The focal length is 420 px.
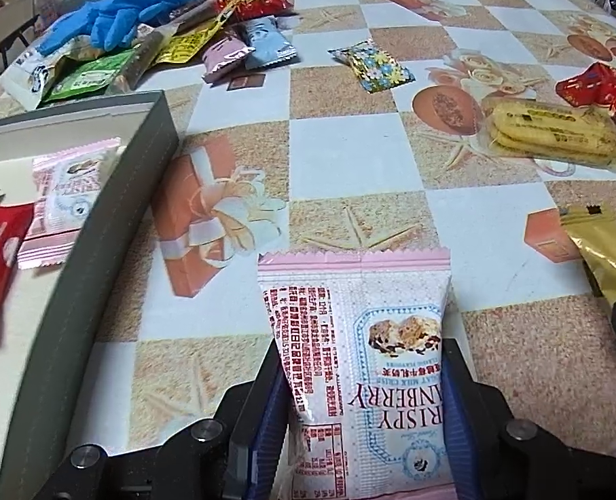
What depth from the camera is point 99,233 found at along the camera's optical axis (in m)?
0.157

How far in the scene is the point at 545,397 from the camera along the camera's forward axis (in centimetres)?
12.1

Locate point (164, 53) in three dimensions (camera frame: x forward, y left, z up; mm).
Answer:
(301, 122, 159)

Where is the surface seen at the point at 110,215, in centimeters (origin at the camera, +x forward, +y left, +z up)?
(16.4, 8.5, 1.4)

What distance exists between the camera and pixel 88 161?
19.8 cm

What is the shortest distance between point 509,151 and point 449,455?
16.7cm

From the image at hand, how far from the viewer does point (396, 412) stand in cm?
9.7

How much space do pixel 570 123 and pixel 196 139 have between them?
0.692ft

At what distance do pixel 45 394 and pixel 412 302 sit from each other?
0.128 metres

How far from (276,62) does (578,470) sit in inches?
11.02

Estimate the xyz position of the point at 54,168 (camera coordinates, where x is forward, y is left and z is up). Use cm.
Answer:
(19.3, 13.8, 4.3)

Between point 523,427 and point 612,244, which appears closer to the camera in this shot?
point 523,427

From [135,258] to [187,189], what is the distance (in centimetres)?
4.5

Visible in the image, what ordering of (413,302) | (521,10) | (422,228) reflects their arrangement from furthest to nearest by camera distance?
1. (521,10)
2. (422,228)
3. (413,302)

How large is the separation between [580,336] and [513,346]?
0.096 ft

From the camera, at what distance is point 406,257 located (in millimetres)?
121

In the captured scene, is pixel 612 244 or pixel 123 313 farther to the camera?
pixel 123 313

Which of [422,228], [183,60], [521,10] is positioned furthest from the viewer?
[521,10]

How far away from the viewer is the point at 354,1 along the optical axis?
350 millimetres

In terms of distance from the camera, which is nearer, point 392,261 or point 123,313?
point 392,261

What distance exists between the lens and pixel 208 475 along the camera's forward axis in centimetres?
7.2

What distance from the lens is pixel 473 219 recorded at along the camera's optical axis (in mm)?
172

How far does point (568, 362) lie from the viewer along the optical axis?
0.127 metres
